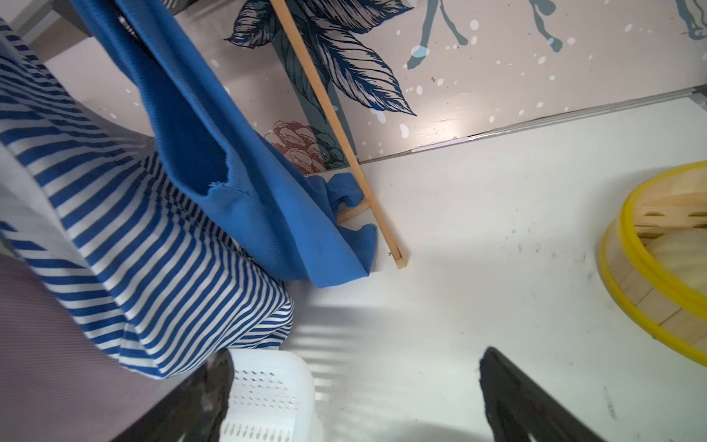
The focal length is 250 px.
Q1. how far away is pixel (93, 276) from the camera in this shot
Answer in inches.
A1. About 6.1 in.

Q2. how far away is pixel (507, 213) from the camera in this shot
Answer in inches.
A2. About 13.4 in.

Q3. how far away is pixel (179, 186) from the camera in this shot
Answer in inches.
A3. About 6.1 in.

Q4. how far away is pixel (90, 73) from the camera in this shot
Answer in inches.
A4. About 21.2 in.

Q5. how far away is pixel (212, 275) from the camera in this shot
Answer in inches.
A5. About 7.8 in.

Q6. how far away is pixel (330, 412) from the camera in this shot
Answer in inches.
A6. About 10.5 in.

